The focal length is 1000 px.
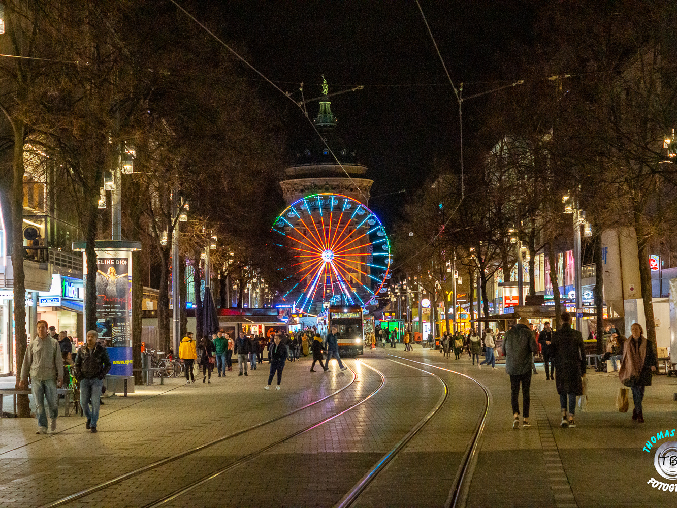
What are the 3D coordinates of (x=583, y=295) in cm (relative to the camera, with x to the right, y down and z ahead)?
(1373, 235, 5611)

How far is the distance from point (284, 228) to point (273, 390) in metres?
41.6

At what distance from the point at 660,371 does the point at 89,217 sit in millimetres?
19217

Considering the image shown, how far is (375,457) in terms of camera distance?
12.2 metres

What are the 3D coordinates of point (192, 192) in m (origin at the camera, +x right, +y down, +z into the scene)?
(-4.74, -2.00, 32.45)

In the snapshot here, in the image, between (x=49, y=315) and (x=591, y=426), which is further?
(x=49, y=315)

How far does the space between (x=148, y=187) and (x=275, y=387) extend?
6663 millimetres

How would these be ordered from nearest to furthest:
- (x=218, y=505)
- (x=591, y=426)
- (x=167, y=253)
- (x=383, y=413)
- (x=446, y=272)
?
(x=218, y=505), (x=591, y=426), (x=383, y=413), (x=167, y=253), (x=446, y=272)

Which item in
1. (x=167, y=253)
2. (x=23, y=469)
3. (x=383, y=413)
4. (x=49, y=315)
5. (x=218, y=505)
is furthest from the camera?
(x=49, y=315)

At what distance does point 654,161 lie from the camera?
64.0 feet

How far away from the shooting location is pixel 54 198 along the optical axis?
81.7 ft

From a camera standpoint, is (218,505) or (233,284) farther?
(233,284)

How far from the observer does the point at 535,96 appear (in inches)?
1367

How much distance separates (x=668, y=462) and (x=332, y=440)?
16.4 feet

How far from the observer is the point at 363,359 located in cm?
5563

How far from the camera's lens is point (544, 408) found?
62.6 ft

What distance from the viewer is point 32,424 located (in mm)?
17373

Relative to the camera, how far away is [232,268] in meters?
58.9

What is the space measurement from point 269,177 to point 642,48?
2229 centimetres

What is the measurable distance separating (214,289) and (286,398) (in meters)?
33.2

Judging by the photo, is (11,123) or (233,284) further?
(233,284)

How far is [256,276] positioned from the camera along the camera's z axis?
220 feet

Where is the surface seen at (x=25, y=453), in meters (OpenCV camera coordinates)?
(-4.14, 2.64, 13.24)
